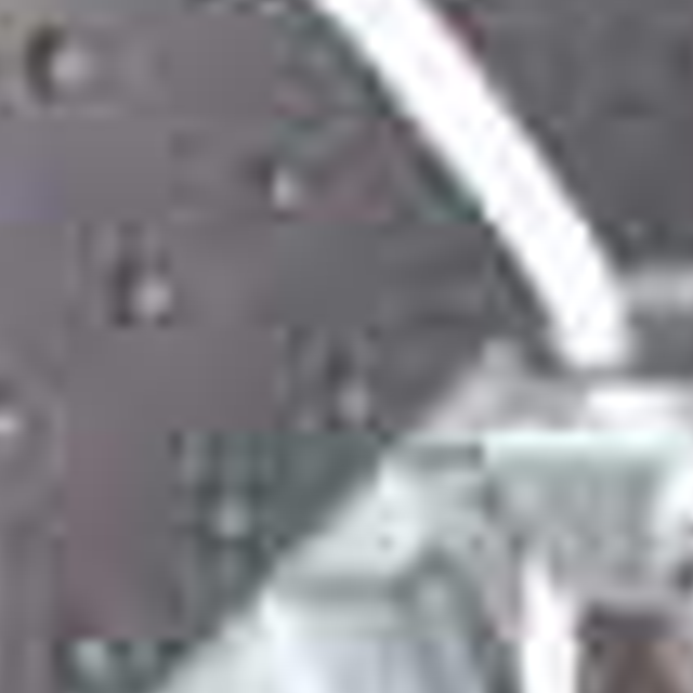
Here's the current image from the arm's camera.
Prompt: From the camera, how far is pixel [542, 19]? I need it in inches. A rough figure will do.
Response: 9 inches

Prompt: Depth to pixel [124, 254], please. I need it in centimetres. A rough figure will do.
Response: 17 centimetres

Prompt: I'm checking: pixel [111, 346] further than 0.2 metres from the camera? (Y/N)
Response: N

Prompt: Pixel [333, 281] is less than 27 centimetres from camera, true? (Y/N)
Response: Y

